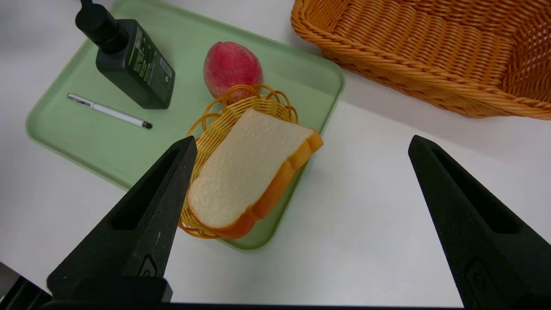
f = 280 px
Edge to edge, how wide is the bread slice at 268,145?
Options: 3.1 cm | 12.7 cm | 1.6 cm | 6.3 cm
12.7 cm
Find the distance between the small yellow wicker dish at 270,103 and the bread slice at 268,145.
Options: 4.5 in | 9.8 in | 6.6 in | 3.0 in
3.0 in
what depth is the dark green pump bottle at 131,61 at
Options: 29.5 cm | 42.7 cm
29.5 cm
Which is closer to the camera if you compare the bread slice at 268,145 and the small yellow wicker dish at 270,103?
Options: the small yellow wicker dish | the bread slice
the bread slice
